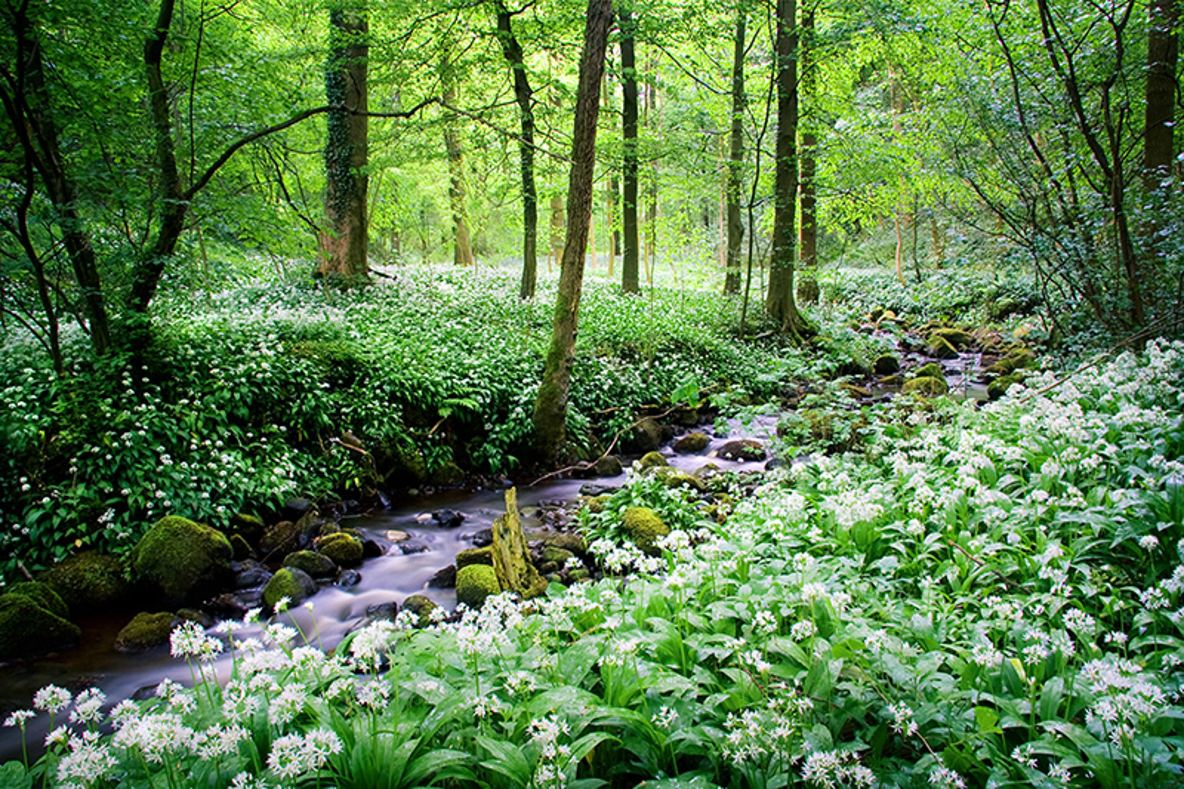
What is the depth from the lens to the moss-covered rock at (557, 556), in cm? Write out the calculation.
Opposite edges: (541, 556), (574, 556)
True size across the view ≈ 34.1 cm
Size in pixels = 574 − 541 = 33 px
Focal length ≈ 610 px
Depth = focal length × true size ÷ size in pixels = 610 × 34.1 ÷ 33 = 630.3 cm
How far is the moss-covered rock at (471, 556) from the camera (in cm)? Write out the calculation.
Opposite edges: (455, 559), (492, 555)
True size across the view ≈ 38.8 cm
Size in pixels = √((492 − 455)² + (559 − 555)²) = 37 px
Depth = focal length × true size ÷ size in pixels = 610 × 38.8 ÷ 37 = 639.7 cm
